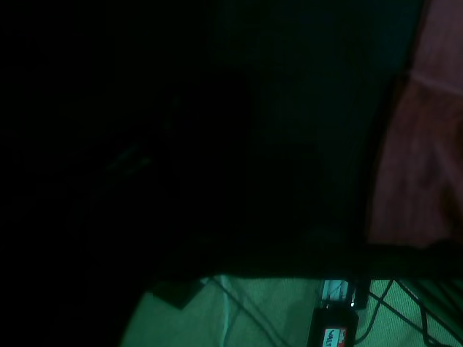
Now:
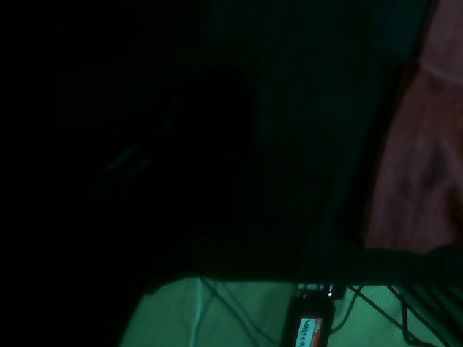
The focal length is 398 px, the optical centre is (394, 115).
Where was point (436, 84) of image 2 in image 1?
[427, 92]
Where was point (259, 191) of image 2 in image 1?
[271, 194]
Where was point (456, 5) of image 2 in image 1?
[443, 19]
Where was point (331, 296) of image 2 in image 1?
[354, 306]
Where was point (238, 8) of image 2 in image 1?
[246, 35]
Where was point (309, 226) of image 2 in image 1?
[317, 225]
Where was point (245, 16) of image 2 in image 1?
[253, 42]
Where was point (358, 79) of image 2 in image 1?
[355, 92]
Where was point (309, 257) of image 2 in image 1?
[319, 253]
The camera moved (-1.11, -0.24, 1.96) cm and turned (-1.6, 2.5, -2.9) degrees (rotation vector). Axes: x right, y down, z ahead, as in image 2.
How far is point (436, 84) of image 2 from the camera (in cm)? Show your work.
Same point in image 1: (427, 92)
Lens distortion: small
Without the rotation = (427, 92) rotated by (1.6, -2.5, 2.9) degrees = (411, 82)
Parallax in x = 411 − 436 = -25 px
Pixels from centre = 411 − 394 = 17 px
Depth = (focal length × move right − pixels from centre × move ahead) ÷ parallax = (398 × (-1.11) − 17 × 1.96) ÷ (-25) = (-441.78 − 33.32) ÷ (-25) = -475.1 ÷ (-25) = 19.0 cm
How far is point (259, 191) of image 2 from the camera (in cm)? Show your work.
Same point in image 1: (271, 194)
Lens distortion: small
Without the rotation = (271, 194) rotated by (1.6, -2.5, 2.9) degrees = (249, 177)
Parallax in y = 177 − 191 = -14 px
Pixels from centre = 177 − 115 = 62 px
Depth = (focal length × move down − pixels from centre × move ahead) ÷ parallax = (398 × (-0.24) − 62 × 1.96) ÷ (-14) = (-95.52 − 121.52) ÷ (-14) = -217.04 ÷ (-14) = 15.5 cm
